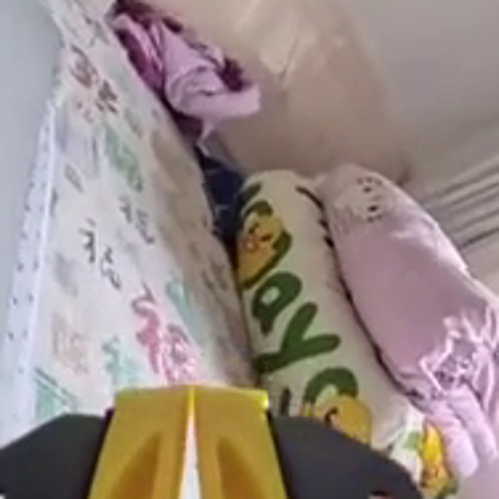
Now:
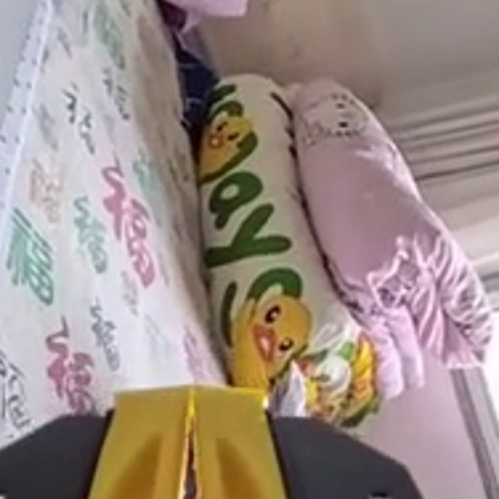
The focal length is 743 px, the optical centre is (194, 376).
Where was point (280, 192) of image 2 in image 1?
[320, 288]
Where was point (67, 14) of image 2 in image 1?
[73, 150]
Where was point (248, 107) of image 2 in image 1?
[276, 205]
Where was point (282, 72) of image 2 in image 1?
[306, 163]
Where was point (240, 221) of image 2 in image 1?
[285, 324]
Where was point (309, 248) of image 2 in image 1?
[358, 341]
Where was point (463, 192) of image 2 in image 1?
out of view
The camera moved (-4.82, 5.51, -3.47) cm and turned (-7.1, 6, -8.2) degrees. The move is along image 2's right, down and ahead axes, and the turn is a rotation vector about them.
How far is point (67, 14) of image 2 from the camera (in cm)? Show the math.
Same point in image 1: (73, 150)
Lens distortion: too large to triangulate
Depth ≈ 128.5 cm
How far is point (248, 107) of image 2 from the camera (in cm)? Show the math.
Same point in image 1: (276, 205)
Lens distortion: too large to triangulate
Depth ≈ 206.3 cm
